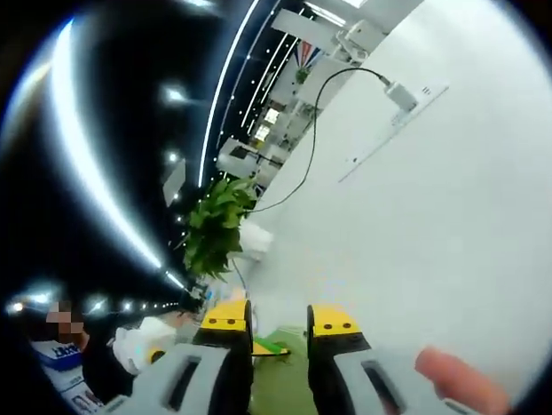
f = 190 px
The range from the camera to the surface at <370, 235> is 22.1 cm.
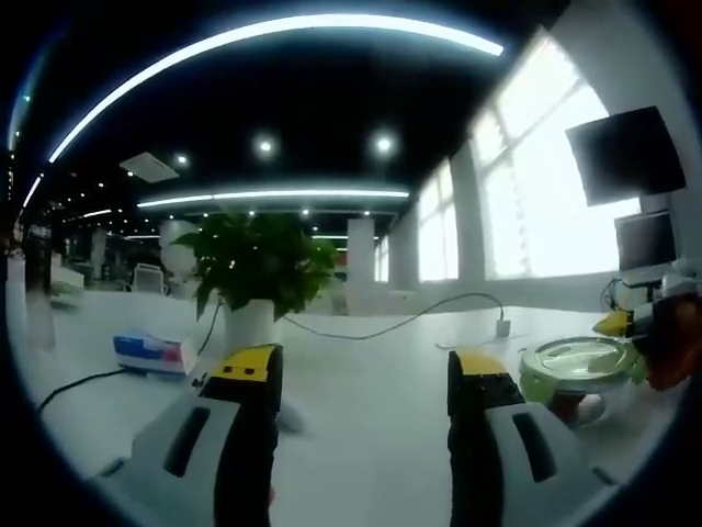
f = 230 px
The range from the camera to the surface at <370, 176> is 399.7 cm.
